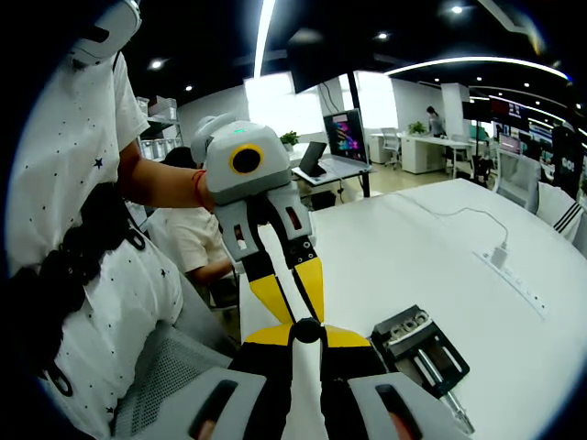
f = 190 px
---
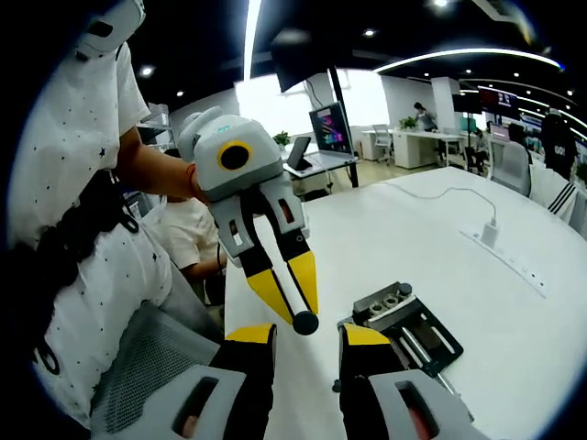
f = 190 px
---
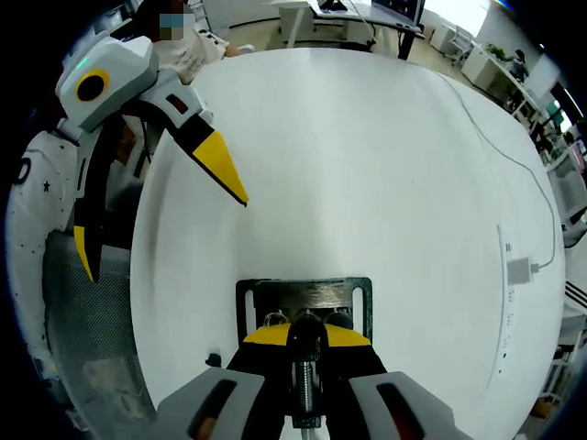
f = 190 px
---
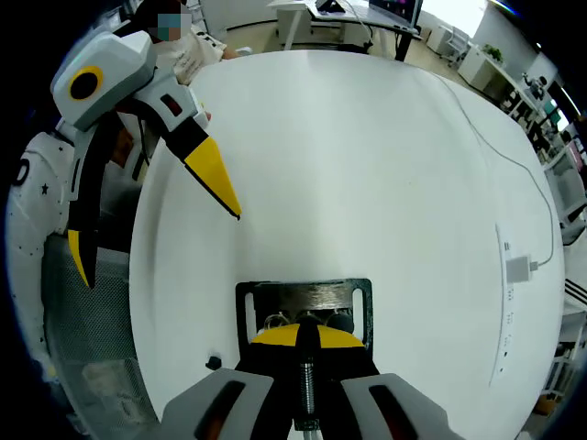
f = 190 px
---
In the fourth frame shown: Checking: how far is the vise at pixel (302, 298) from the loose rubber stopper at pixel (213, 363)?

5.2 in.

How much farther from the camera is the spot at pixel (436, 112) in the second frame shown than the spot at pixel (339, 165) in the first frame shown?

118.8 in.

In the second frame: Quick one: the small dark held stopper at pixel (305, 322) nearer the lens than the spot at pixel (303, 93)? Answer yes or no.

Yes.

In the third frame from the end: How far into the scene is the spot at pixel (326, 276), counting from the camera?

14.5 in.

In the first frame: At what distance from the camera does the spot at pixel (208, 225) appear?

32.7 in.

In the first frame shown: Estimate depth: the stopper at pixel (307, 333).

4.6 in.

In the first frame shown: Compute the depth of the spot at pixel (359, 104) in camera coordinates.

27.7 in.

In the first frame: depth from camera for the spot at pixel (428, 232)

18.4 in.

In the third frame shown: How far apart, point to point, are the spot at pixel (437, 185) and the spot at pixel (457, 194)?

1.6 in.

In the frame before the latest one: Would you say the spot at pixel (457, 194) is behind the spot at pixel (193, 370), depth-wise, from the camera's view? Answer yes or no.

Yes.

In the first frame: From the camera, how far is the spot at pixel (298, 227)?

6.5 in.

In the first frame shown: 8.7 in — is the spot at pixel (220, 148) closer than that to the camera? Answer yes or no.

Yes.

